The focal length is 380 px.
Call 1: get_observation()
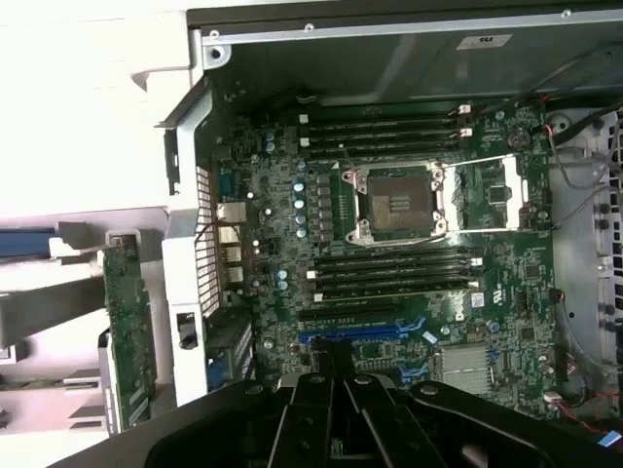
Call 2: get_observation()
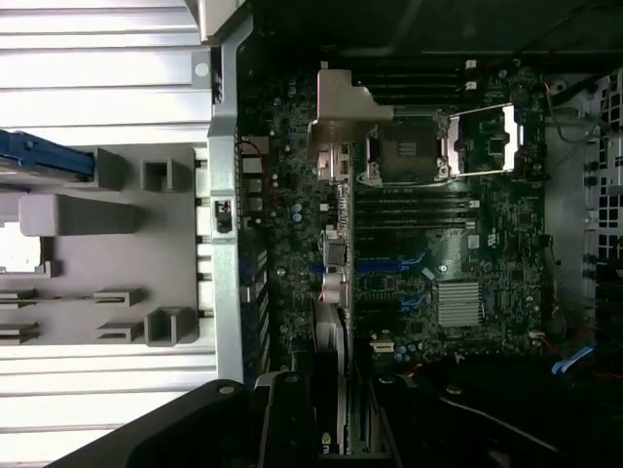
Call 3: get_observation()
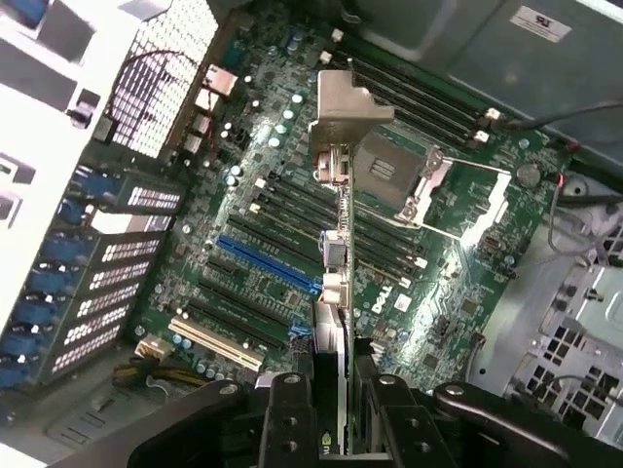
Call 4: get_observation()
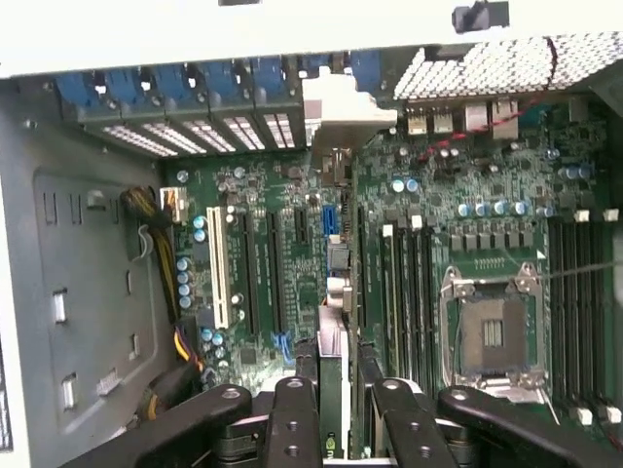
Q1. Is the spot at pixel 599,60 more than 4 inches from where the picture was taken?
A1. yes

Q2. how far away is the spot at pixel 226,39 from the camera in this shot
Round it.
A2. About 5 inches from the camera.

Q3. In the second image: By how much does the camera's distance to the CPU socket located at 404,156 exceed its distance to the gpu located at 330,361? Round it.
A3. My estimate is 10 inches.

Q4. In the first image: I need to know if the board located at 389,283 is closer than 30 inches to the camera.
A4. yes

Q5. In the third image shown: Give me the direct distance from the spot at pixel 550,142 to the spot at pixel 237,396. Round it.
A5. It comes to 13 inches.

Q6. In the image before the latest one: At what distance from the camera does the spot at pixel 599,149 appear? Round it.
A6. Somewhere near 12 inches.

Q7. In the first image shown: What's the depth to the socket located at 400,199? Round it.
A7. Approximately 14 inches.

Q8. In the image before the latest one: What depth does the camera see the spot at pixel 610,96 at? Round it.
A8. Roughly 10 inches.

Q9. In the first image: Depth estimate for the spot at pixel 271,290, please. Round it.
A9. Its depth is about 14 inches.

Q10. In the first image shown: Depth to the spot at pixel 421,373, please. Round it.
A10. About 14 inches from the camera.

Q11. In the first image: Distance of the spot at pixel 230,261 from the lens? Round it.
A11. Roughly 13 inches.

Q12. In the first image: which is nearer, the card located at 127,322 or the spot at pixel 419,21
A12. Looks like the spot at pixel 419,21.

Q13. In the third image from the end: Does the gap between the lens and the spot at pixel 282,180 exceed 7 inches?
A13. yes

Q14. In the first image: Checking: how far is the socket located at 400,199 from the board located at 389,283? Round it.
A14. My estimate is 3 inches.

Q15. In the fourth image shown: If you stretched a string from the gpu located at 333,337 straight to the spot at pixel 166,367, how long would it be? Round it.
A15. roughly 7 inches

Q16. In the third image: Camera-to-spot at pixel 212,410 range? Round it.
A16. Its depth is about 4 inches.

